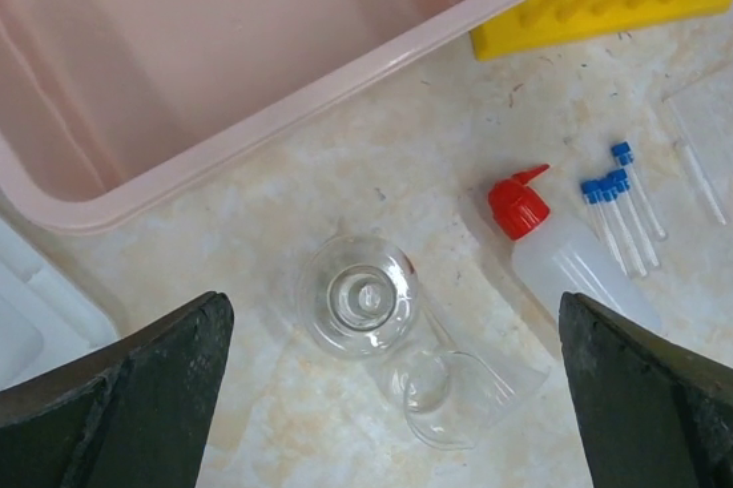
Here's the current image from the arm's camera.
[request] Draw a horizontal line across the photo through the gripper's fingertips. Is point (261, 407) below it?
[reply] yes
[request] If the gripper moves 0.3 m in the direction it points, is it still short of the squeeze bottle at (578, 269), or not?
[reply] no
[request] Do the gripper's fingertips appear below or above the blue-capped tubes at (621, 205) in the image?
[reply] below
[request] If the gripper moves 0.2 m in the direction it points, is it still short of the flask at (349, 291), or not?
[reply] no
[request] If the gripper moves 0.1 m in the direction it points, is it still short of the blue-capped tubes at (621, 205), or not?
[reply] yes
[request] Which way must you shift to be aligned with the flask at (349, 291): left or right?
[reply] left
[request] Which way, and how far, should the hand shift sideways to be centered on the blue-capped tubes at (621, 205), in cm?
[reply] right by 17.9 cm
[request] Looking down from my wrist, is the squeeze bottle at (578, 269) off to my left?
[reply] no
